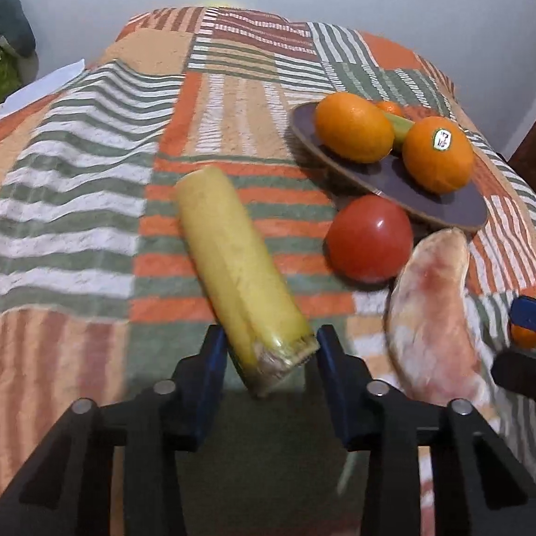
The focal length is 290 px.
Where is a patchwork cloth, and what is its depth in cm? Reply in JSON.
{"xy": [55, 287], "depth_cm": 11.8}
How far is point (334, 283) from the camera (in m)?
0.154
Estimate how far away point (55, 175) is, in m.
0.145
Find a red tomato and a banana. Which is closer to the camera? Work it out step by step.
Red tomato: pixel (369, 236), depth ≈ 13.5 cm
Banana: pixel (271, 338), depth ≈ 10.0 cm
Compare the depths: 10.0 < 13.5
Closer: banana
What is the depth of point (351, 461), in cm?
10.1
